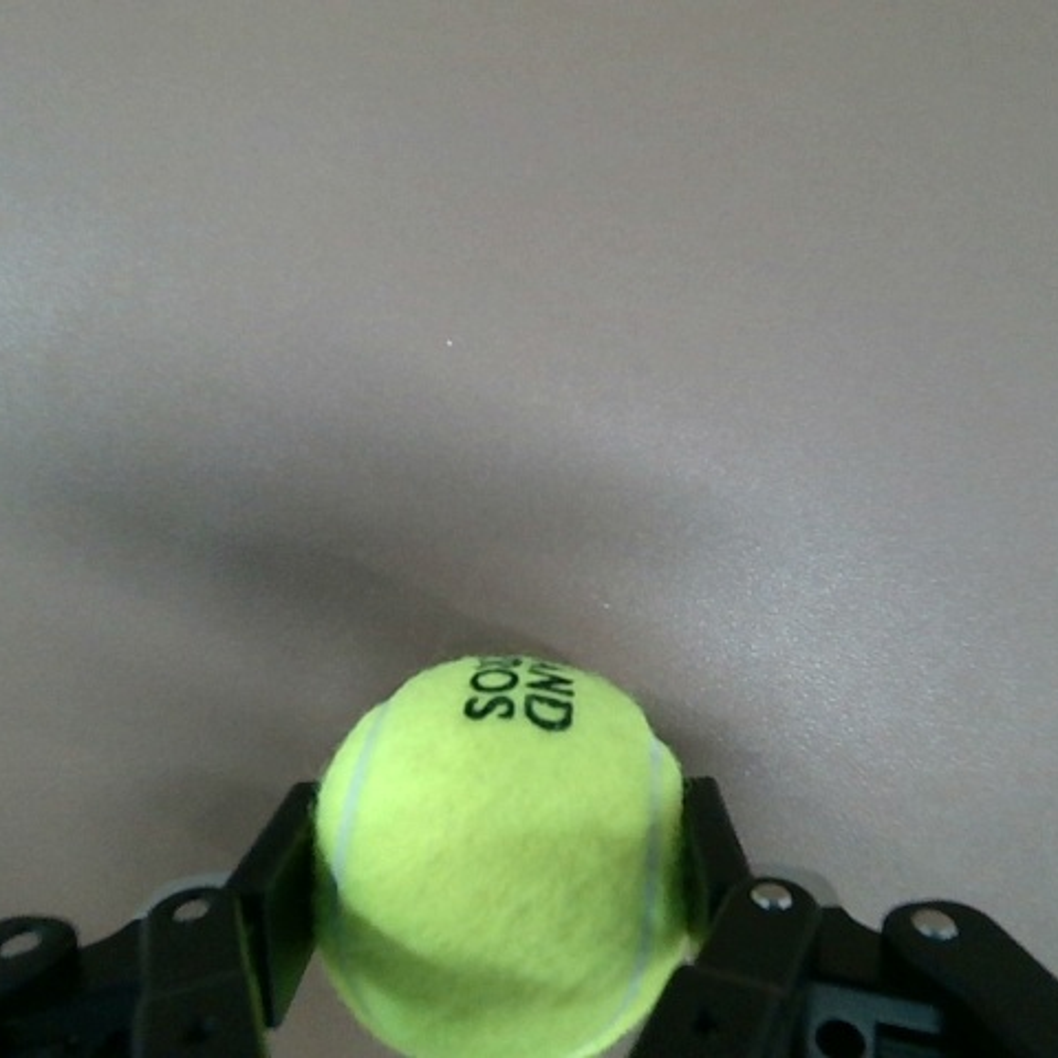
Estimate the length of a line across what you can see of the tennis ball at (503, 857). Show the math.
Real span ≈ 5.7 cm
Opposite edges: (318, 857), (677, 857)
Span in pixels = 677 − 318 = 359 px
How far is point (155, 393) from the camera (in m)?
0.185
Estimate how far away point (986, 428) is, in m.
0.183
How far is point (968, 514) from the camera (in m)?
0.182
